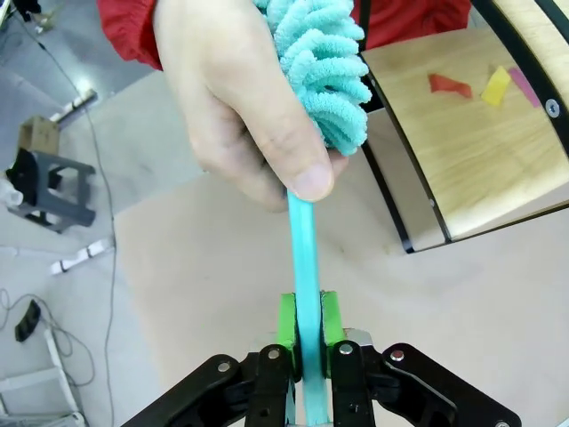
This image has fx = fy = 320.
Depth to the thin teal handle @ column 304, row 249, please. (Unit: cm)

Roughly 12 cm.

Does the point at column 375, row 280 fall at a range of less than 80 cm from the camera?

Yes.

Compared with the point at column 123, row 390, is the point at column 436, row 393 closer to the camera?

Yes.

